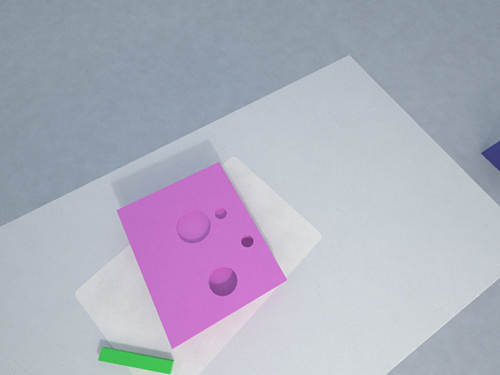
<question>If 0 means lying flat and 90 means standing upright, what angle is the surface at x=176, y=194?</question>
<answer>0°.</answer>
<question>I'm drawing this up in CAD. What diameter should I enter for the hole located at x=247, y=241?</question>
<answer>19 mm.</answer>
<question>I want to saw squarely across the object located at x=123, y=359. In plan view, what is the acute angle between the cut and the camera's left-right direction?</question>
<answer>84°.</answer>
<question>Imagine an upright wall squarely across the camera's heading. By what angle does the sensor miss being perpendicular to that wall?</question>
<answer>23°.</answer>
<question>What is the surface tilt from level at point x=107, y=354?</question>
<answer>0°.</answer>
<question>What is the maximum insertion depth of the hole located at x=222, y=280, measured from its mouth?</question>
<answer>16 mm.</answer>
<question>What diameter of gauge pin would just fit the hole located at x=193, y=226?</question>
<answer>52 mm.</answer>
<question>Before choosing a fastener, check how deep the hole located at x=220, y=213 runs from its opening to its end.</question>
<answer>6 mm.</answer>
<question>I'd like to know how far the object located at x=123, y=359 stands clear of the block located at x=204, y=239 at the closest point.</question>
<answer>20 mm.</answer>
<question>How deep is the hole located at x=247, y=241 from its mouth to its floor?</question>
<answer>14 mm.</answer>
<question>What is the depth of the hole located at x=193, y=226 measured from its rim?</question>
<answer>6 mm.</answer>
